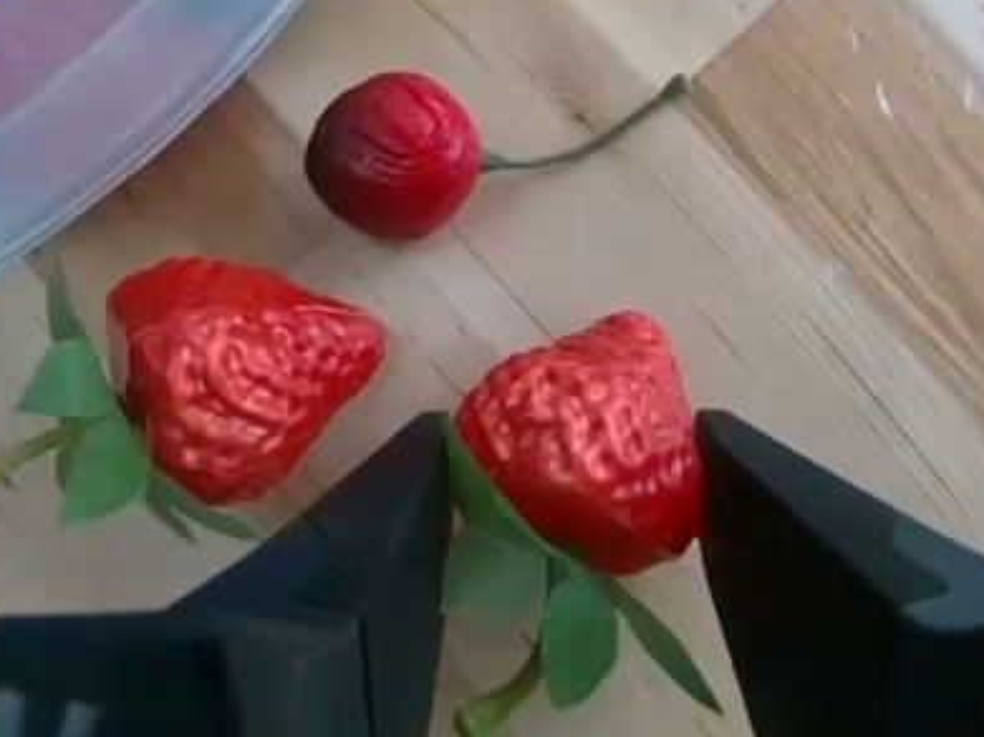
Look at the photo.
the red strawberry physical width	2.4 centimetres
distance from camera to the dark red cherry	10.5 centimetres
